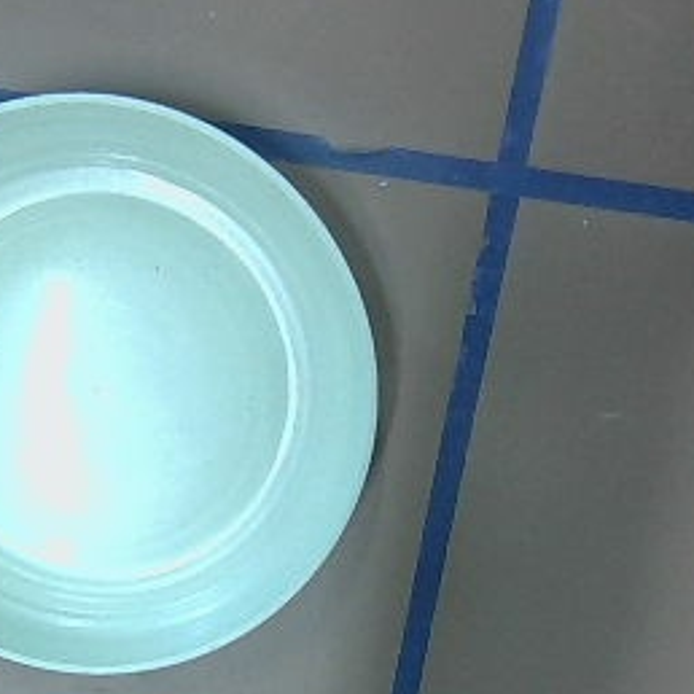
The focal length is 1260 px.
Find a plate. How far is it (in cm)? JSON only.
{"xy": [90, 383], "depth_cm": 44.3}
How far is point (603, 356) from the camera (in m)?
0.43
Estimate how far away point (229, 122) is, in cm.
42.2
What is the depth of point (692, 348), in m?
0.43
